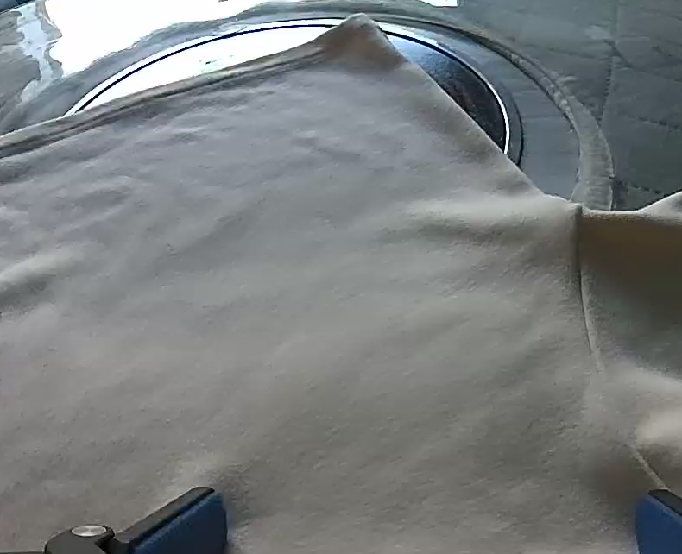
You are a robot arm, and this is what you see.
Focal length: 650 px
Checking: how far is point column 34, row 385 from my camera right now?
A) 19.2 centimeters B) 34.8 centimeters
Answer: A
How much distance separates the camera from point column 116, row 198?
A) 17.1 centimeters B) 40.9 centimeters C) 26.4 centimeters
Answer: C
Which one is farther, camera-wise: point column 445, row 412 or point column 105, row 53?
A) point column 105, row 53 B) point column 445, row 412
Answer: A
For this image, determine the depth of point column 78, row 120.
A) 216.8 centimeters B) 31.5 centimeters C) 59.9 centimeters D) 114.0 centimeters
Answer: B
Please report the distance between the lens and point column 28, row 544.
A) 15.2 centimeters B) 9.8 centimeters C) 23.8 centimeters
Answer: A
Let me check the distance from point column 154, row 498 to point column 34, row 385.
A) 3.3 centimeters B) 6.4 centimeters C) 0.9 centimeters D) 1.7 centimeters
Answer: B
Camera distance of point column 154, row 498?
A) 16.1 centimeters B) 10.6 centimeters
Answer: A
